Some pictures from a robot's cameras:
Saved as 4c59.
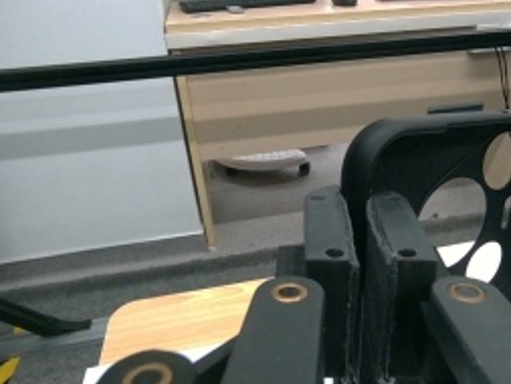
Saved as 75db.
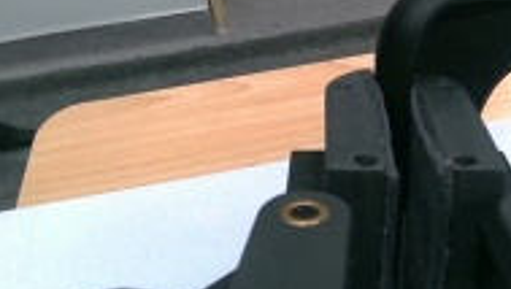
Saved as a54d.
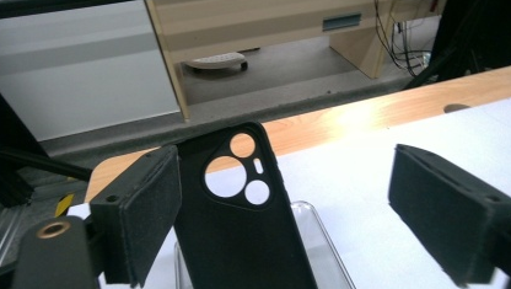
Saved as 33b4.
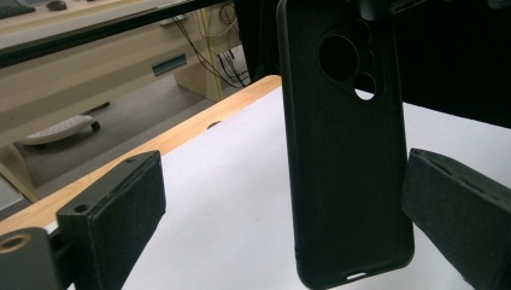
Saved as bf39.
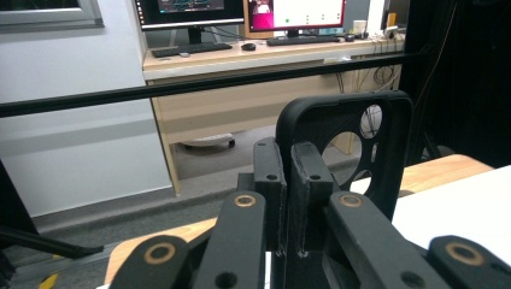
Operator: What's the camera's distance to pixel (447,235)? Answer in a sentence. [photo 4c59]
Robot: Pixel (447,235) sits 151 cm from the camera.
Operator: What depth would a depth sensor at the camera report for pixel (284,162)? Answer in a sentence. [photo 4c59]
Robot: Along the camera's viewing axis, pixel (284,162) is 192 cm out.
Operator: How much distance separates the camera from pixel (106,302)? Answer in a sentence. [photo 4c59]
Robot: The distance between the lens and pixel (106,302) is 139 cm.
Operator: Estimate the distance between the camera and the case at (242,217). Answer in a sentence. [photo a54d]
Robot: The camera sees the case at (242,217) at a depth of 19 cm.
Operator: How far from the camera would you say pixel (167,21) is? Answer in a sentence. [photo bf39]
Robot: Looking through the camera, pixel (167,21) is about 149 cm away.
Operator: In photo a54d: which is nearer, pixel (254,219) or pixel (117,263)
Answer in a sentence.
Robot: Measured from the camera, the closer of pixel (254,219) and pixel (117,263) is pixel (117,263).
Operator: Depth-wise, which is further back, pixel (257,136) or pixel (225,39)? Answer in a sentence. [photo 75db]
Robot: Measured from the camera, the farther of pixel (257,136) and pixel (225,39) is pixel (225,39).
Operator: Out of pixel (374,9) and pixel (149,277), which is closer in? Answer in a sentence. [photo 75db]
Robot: Of pixel (374,9) and pixel (149,277), the lower depth value goes to pixel (149,277).
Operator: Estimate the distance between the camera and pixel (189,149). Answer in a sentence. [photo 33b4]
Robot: Measured from the camera, pixel (189,149) is 46 cm away.
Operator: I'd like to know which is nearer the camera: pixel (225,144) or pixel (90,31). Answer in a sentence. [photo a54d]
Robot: Of pixel (225,144) and pixel (90,31), nearest the camera position is pixel (225,144).
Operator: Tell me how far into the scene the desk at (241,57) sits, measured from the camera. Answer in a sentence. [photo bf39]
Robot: The desk at (241,57) is at a depth of 130 cm.
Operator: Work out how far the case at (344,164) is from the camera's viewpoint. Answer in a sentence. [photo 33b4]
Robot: The case at (344,164) appears at a camera distance of 15 cm.
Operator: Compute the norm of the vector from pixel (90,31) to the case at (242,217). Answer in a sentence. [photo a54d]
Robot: The real-world distance between pixel (90,31) and the case at (242,217) is approximately 122 cm.
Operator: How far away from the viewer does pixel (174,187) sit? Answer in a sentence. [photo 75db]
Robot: Pixel (174,187) lies at roughly 30 cm from the camera.
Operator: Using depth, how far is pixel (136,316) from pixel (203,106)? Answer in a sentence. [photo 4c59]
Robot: Taking depth into account, pixel (136,316) and pixel (203,106) are 99 cm apart.
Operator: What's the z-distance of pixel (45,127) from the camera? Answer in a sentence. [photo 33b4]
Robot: The z-distance from the camera to pixel (45,127) is 120 cm.
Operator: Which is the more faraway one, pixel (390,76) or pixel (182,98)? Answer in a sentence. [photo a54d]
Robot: Ranking pixel (390,76) and pixel (182,98) by depth, the farther comes out as pixel (390,76).
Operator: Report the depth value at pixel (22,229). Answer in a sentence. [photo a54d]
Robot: The camera sees pixel (22,229) at a depth of 105 cm.
